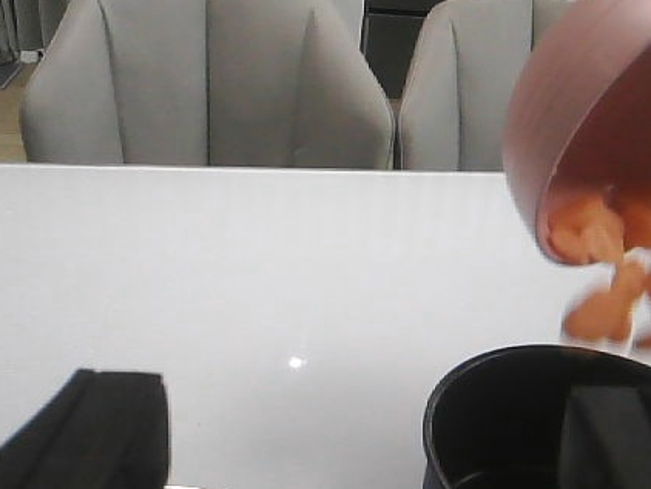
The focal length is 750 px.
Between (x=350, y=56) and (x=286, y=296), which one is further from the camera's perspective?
(x=350, y=56)

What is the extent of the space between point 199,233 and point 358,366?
9.43 inches

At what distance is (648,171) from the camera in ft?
1.144

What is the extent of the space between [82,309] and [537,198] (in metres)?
0.407

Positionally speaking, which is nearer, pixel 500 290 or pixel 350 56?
pixel 500 290

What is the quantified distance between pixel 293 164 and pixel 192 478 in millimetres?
735

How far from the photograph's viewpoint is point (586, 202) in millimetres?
334

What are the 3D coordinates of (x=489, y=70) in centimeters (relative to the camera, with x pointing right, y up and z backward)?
(25.3, 26.8, -115.6)

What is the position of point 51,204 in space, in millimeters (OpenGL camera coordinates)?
(-258, 38, -739)

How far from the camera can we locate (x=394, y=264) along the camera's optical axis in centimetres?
68.1

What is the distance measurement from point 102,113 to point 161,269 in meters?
0.465

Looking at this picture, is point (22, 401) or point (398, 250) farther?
point (398, 250)

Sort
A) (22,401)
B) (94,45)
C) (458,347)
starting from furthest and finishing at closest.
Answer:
(94,45), (458,347), (22,401)

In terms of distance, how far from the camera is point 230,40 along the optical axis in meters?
1.100

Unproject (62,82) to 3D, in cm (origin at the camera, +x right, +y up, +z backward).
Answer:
(-32.8, 20.3, -98.0)

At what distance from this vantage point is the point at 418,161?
42.67 inches

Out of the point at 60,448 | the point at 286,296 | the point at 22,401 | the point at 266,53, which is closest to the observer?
the point at 60,448

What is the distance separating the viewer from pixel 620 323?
12.24 inches

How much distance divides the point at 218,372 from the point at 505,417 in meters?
0.200

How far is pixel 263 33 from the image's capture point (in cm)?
109.2

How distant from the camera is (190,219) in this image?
731 millimetres

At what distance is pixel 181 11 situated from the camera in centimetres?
108.2

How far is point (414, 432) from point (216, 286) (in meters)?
0.224
